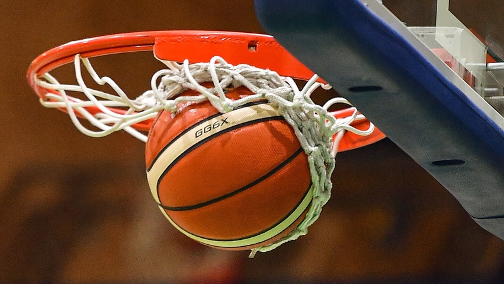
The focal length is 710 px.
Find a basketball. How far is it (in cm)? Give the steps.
Pixel: (229, 172)
Opposite edges: (149, 134), (307, 210)
Apparent size = √((307 - 149)² + (210 - 134)²) = 175 px
Physical size ≈ 23.0 cm
Distance = focal length · physical size / apparent size = 710 · 23.0 / 175 = 93.3 cm
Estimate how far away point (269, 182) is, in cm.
91.8
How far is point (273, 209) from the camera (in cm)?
92.9
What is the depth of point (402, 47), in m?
0.757
